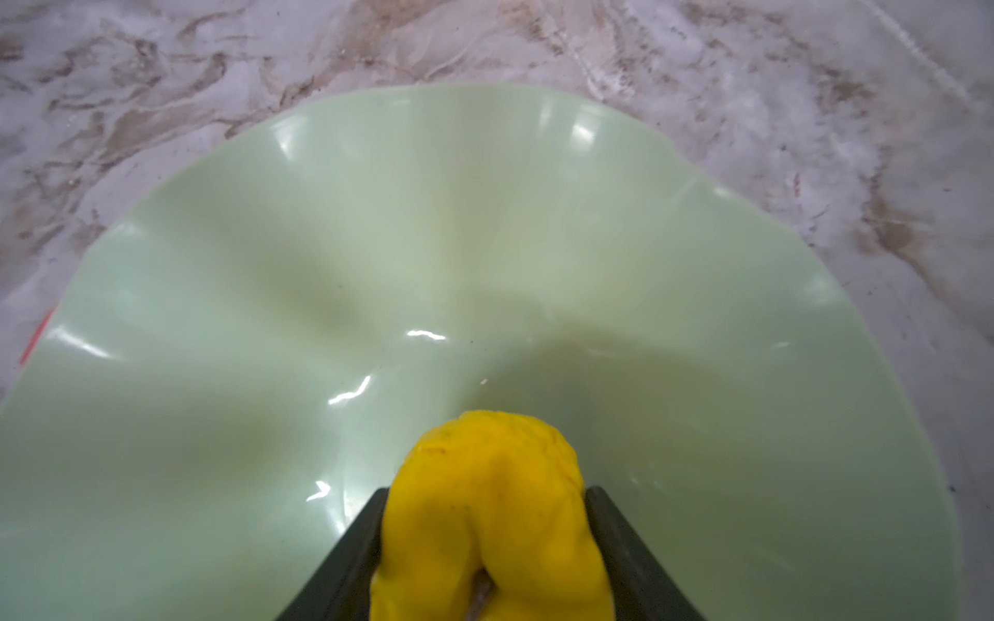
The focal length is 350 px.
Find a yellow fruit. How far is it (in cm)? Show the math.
Location: (484, 503)
Edge pixels: (384, 515), (585, 515)
Size in pixels = 585 - 384 = 201 px
Physical size ≈ 4.6 cm
Depth = focal length × physical size / size in pixels = 350 × 4.6 / 201 = 8.0 cm
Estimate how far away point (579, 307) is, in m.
0.122
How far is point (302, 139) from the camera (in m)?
0.091
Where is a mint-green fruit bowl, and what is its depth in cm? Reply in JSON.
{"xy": [426, 253], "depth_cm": 11.3}
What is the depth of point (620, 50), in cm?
15.1
